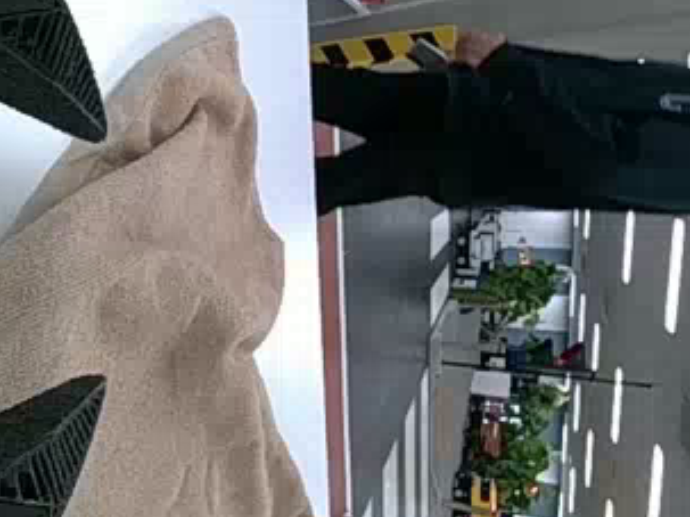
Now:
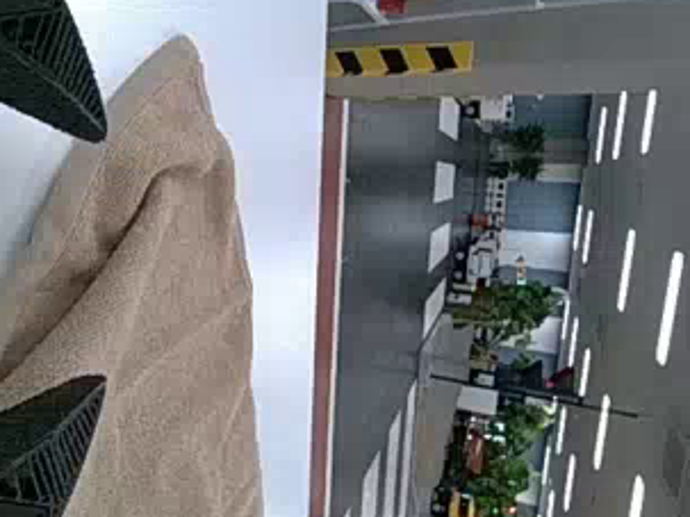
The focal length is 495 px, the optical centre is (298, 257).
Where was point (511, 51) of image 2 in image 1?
[493, 31]
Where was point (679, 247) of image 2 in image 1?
[679, 216]
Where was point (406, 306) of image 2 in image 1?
[411, 296]
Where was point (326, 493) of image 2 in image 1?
[347, 484]
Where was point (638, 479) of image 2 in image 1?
[657, 448]
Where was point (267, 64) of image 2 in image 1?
[253, 55]
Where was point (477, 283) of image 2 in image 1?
[480, 267]
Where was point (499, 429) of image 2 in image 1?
[515, 411]
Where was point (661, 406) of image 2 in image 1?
[674, 374]
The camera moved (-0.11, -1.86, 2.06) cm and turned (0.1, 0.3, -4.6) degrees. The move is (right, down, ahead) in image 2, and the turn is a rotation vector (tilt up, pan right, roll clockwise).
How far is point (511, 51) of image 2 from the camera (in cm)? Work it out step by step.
Same point in image 1: (493, 31)
Lens distortion: small
With the camera's turn undone = (493, 31) rotated by (-0.1, -0.3, 4.6) degrees = (507, 49)
Shift in x = 507 - 511 = -4 px, too small to triangulate
Depth: about 182.3 cm
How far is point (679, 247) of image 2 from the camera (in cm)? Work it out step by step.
Same point in image 1: (679, 216)
Lens distortion: small
With the camera's turn undone = (679, 216) rotated by (-0.1, -0.3, 4.6) degrees = (677, 247)
Shift in x = 677 - 679 = -2 px, too small to triangulate
Depth: about 548.8 cm
